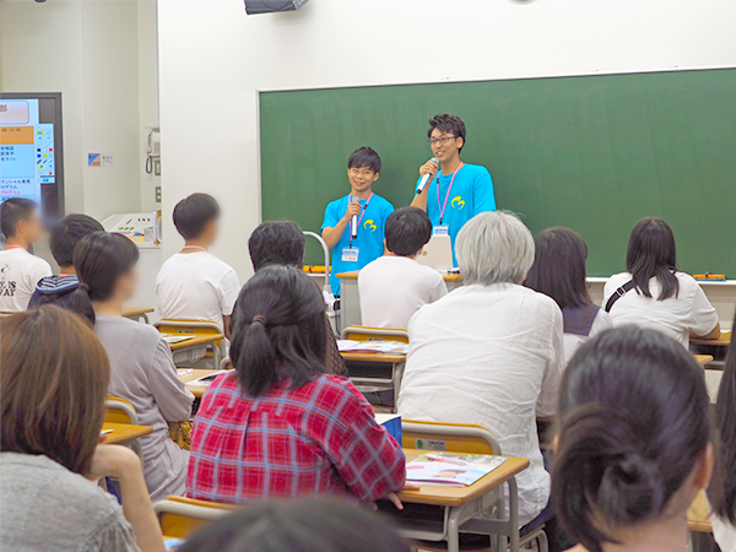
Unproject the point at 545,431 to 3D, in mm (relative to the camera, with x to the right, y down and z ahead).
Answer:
(618, 541, 2787)

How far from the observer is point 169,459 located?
271 cm

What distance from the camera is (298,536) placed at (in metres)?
0.42

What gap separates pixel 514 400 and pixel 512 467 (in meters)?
0.38

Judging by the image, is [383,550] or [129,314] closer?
[383,550]

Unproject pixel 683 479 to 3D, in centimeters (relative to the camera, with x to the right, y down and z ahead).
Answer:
(39, 25, 98)

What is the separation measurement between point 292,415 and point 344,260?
431 centimetres

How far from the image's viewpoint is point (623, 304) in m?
3.82

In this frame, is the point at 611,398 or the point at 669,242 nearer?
the point at 611,398

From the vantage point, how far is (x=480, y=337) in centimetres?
245

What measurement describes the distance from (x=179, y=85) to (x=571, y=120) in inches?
128

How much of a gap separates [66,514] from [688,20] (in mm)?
5463

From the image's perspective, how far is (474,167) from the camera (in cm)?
577

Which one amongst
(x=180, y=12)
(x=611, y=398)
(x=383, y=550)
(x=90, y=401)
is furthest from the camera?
(x=180, y=12)

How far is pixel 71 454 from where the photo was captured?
126 cm

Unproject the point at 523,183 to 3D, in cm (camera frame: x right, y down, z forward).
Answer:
(114, -68, 585)

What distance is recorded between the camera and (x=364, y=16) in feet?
20.3

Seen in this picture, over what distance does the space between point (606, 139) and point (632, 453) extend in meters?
5.01

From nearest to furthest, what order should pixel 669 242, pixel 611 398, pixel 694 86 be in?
pixel 611 398
pixel 669 242
pixel 694 86

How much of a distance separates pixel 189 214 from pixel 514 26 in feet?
9.55

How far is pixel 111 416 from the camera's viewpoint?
8.48ft

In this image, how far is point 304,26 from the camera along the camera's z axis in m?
6.37

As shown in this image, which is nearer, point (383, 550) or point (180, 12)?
point (383, 550)
